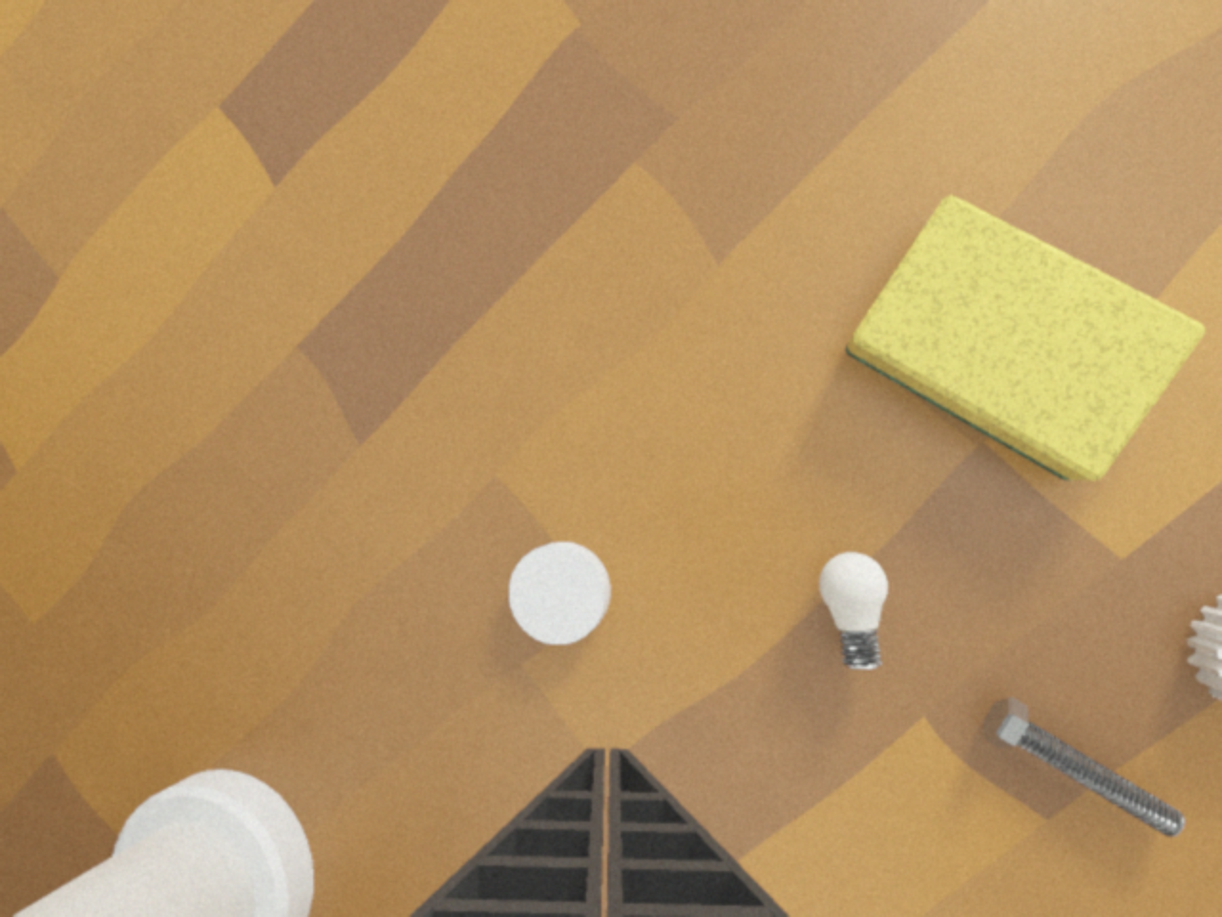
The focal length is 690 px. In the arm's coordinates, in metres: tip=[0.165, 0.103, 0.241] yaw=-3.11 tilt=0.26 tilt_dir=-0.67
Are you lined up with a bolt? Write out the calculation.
Bolt: pixel (1077, 767)
Spot straight below the gripper: (686, 613)
Offset right in the image ≈ 0.136 m
Offset up in the image ≈ -0.042 m
Image right, in the arm's axes = (cos(yaw), sin(yaw)) = (cos(-3.11), sin(-3.11)) = (-1.000, -0.032)
Image up, in the arm's axes = (-sin(yaw), cos(yaw)) = (0.032, -1.000)
Move = offset right * image right + offset up * image up = 0.136 * (-1.000, -0.032) + (-0.042) * (0.032, -1.000) = (-0.137, 0.038) m
New position = tip + move = (0.165, 0.103) + (-0.137, 0.038) = (0.028, 0.141) m
Distance to move = sqrt((-0.137)^2 + 0.038^2) = 0.142 m
Lined up (within 0.02 m)? 0.142 >= 0.02, so no
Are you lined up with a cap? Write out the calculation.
Cap: pixel (560, 593)
Spot straight below the gripper: (686, 613)
Offset right in the image ≈ -0.049 m
Offset up in the image ≈ 0.007 m
Image right, in the arm's axes = (cos(yaw), sin(yaw)) = (cos(-3.11), sin(-3.11)) = (-1.000, -0.032)
Image up, in the arm's axes = (-sin(yaw), cos(yaw)) = (0.032, -1.000)
Move = offset right * image right + offset up * image up = -0.049 * (-1.000, -0.032) + 0.007 * (0.032, -1.000) = (0.049, -0.005) m
New position = tip + move = (0.165, 0.103) + (0.049, -0.005) = (0.214, 0.098) m
Distance to move = sqrt(0.049^2 + (-0.005)^2) = 0.049 m
Lined up (within 0.02 m)? 0.049 >= 0.02, so no
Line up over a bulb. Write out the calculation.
Bulb: pixel (856, 606)
Spot straight below the gripper: (686, 613)
Offset right in the image ≈ 0.061 m
Offset up in the image ≈ 0.010 m
Image right, in the arm's axes = (cos(yaw), sin(yaw)) = (cos(-3.11), sin(-3.11)) = (-1.000, -0.032)
Image up, in the arm's axes = (-sin(yaw), cos(yaw)) = (0.032, -1.000)
Move = offset right * image right + offset up * image up = 0.061 * (-1.000, -0.032) + 0.010 * (0.032, -1.000) = (-0.061, -0.012) m
New position = tip + move = (0.165, 0.103) + (-0.061, -0.012) = (0.104, 0.091) m
Distance to move = sqrt((-0.061)^2 + (-0.012)^2) = 0.062 m
Already lined up (within 0.02 m)? 0.062 >= 0.02, so no
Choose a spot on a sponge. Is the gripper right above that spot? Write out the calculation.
Sponge: pixel (1022, 341)
Spot straight below the gripper: (686, 613)
Offset right in the image ≈ 0.113 m
Offset up in the image ≈ 0.102 m
Image right, in the arm's axes = (cos(yaw), sin(yaw)) = (cos(-3.11), sin(-3.11)) = (-1.000, -0.032)
Image up, in the arm's axes = (-sin(yaw), cos(yaw)) = (0.032, -1.000)
Move = offset right * image right + offset up * image up = 0.113 * (-1.000, -0.032) + 0.102 * (0.032, -1.000) = (-0.110, -0.106) m
New position = tip + move = (0.165, 0.103) + (-0.110, -0.106) = (0.055, -0.003) m
Distance to move = sqrt((-0.110)^2 + (-0.106)^2) = 0.153 m
Lined up (within 0.02 m)? 0.153 >= 0.02, so no
